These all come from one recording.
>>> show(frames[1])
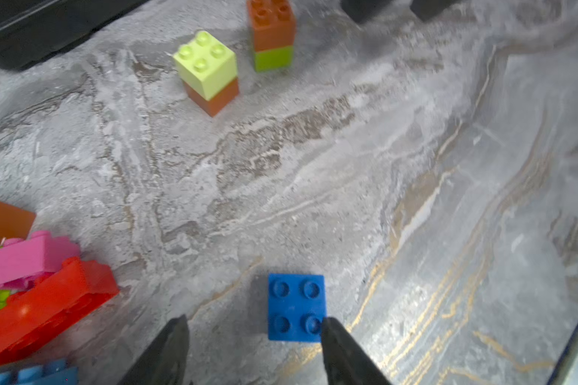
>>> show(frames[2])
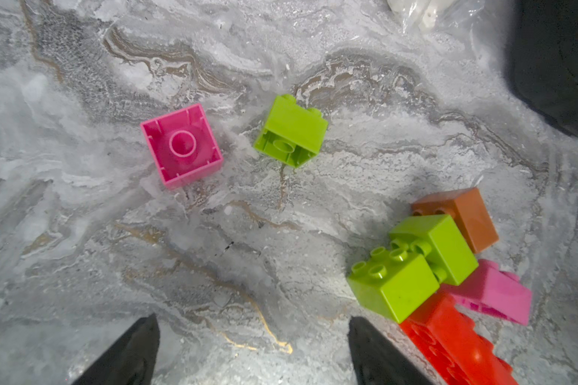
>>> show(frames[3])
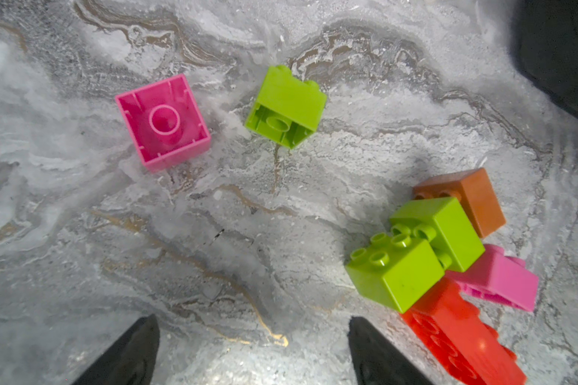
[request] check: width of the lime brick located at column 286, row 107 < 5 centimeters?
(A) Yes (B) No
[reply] (A)
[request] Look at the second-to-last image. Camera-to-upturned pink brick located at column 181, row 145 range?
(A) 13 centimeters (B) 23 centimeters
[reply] (A)
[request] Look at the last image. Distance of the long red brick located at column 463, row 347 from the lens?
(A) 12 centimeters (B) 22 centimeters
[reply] (A)
